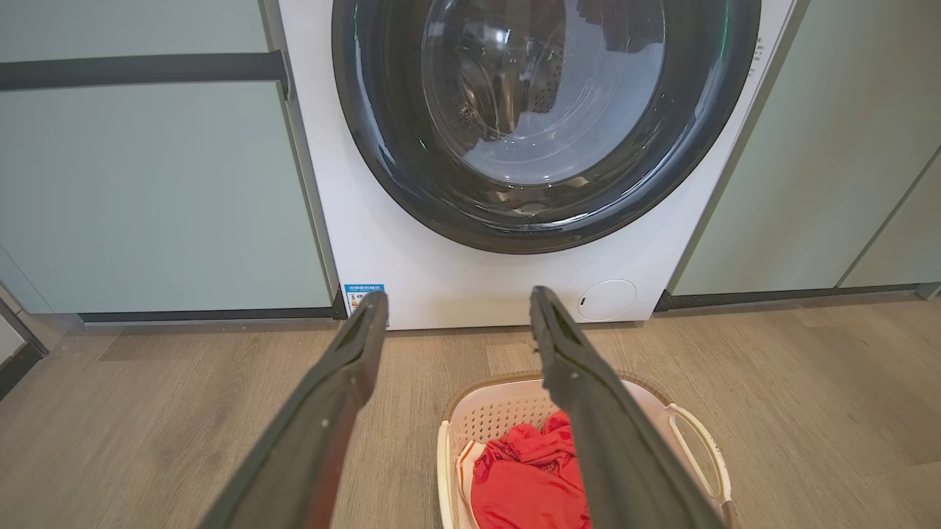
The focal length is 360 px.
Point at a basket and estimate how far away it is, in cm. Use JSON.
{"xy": [508, 401], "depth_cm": 49.6}
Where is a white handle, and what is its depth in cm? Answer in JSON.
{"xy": [681, 412], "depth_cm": 42.8}
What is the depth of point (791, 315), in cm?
81.8
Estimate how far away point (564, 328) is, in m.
0.085
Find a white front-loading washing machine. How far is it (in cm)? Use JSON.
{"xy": [524, 122], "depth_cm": 49.2}
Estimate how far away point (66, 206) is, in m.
0.494
